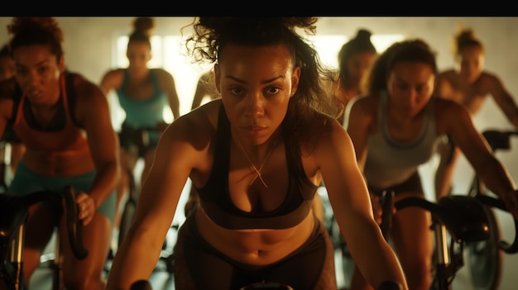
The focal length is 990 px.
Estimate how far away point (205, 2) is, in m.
2.65
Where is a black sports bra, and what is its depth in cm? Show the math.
Location: (246, 219)
Edge pixels: (211, 173), (309, 211)
Size in the image = sqrt((309 - 211)**2 + (211 - 173)**2) = 105 px
Actual size ~ 25.0 cm
Distance from the camera = focal length * actual size / size in the image = 990 * 25.0 / 105 = 235.7 cm
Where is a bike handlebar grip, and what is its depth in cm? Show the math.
Location: (74, 223)
Edge pixels: (68, 185), (80, 259)
Size in the image = sqrt((80 - 68)**2 + (259 - 185)**2) = 75 px
Actual size ~ 18.9 cm
Distance from the camera = focal length * actual size / size in the image = 990 * 18.9 / 75 = 249.5 cm
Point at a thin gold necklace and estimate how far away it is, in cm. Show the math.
Location: (250, 161)
Edge pixels: (231, 126), (267, 187)
Size in the image = sqrt((267 - 231)**2 + (187 - 126)**2) = 71 px
Actual size ~ 17.1 cm
Distance from the camera = focal length * actual size / size in the image = 990 * 17.1 / 71 = 238.4 cm
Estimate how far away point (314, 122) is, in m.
2.32
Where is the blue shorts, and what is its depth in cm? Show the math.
Location: (57, 184)
Edge pixels: (14, 176), (116, 200)
Size in the image = sqrt((116 - 14)**2 + (200 - 176)**2) = 105 px
Actual size ~ 32.6 cm
Distance from the camera = focal length * actual size / size in the image = 990 * 32.6 / 105 = 307.4 cm
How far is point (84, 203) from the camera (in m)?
2.55
